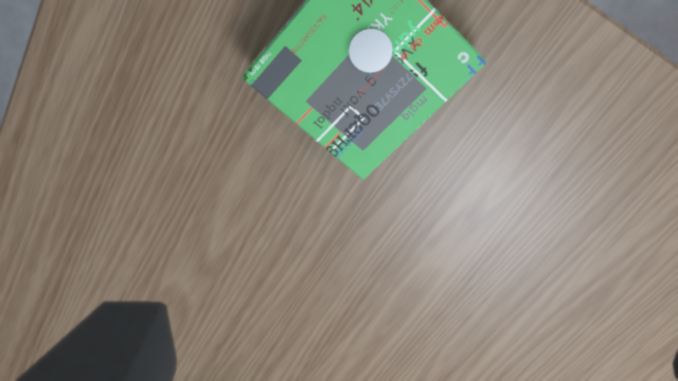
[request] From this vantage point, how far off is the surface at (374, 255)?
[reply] Roughly 30.2 cm.
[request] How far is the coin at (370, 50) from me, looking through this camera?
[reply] Estimated at 22.5 cm.
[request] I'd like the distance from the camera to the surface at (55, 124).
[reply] Somewhere near 27.0 cm.
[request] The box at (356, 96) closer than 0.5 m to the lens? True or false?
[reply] true
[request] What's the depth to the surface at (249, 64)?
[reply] About 25.4 cm from the camera.
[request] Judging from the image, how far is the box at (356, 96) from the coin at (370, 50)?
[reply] The distance is about 2.1 cm.
